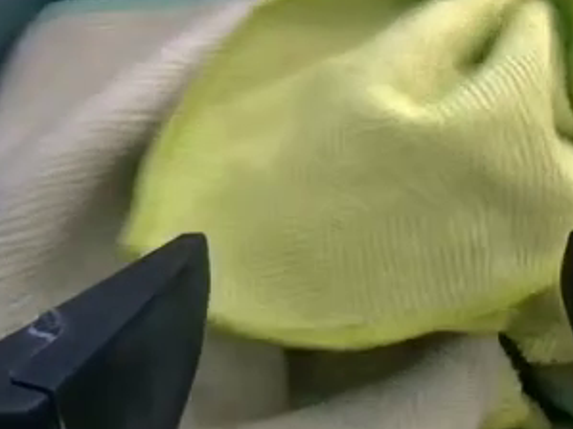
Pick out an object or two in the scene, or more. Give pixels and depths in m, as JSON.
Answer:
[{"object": "lime green towel", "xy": [384, 125], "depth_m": 0.119}]

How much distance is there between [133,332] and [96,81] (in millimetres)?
93

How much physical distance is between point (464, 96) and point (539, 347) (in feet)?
0.231

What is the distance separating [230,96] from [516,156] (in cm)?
6.4

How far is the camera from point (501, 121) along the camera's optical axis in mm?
118

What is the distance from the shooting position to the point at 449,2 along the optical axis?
130 mm

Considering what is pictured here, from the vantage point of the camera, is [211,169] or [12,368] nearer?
[12,368]

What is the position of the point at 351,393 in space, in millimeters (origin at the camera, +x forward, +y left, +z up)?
(143, -15, -40)

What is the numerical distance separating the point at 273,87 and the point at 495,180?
5.4 centimetres

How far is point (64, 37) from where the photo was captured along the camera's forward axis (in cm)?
16.2

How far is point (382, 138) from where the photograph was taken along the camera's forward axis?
120 millimetres

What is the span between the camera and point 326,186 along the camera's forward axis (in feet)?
0.410

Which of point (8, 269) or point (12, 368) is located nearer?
point (12, 368)

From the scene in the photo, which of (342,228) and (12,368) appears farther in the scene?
(342,228)

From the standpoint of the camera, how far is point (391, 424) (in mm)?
138

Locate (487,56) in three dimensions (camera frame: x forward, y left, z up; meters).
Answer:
(0.126, -0.043, 0.033)

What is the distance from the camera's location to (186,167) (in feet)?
0.442

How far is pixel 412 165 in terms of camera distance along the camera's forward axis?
120 mm
